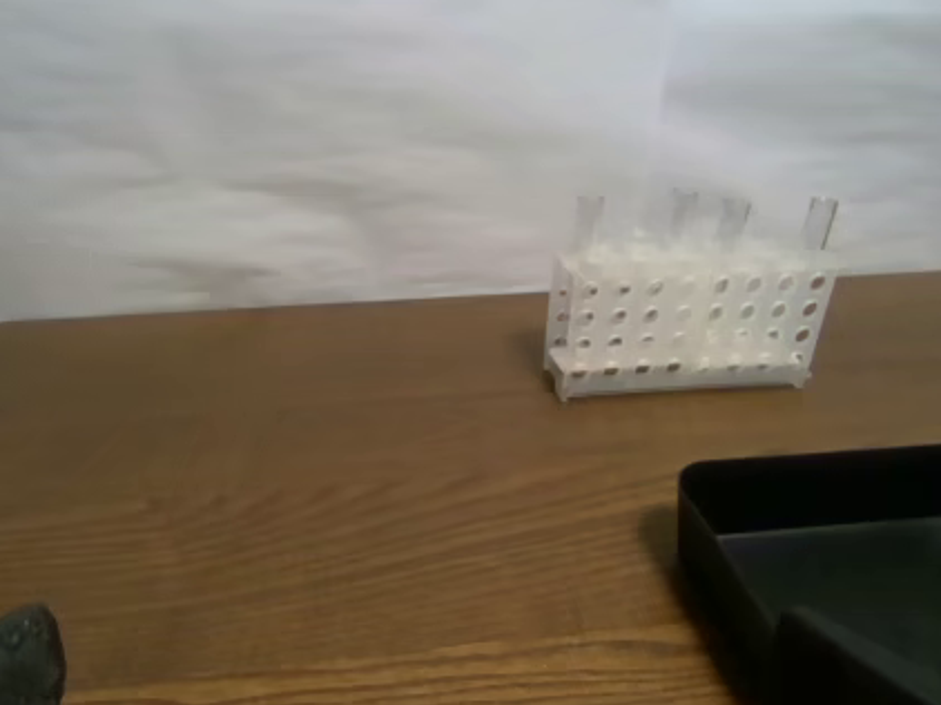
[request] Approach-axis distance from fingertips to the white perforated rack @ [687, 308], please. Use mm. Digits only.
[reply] 359
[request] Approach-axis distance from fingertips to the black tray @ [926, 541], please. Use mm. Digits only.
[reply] 230
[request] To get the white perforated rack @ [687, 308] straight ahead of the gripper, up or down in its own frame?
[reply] down
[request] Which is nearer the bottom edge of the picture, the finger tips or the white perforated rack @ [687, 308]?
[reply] the finger tips
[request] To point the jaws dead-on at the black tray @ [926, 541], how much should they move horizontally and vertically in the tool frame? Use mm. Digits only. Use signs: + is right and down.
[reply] 258, 160
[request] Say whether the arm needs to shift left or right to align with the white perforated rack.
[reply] right
